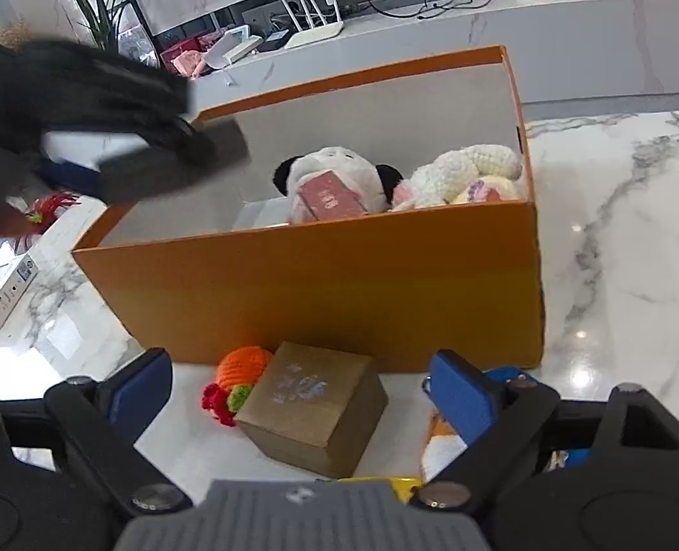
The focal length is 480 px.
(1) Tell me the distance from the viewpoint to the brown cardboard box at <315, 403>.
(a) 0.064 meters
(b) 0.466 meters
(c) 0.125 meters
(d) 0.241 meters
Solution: d
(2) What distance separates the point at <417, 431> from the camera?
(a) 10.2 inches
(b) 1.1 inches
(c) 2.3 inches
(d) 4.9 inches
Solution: a
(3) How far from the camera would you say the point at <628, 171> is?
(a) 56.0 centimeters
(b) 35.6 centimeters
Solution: b
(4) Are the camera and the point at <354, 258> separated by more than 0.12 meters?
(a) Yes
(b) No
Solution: a
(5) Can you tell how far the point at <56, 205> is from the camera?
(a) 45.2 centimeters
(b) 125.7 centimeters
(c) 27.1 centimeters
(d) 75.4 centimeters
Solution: d
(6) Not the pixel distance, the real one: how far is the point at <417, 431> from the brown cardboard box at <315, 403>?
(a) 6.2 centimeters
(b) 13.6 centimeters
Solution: a
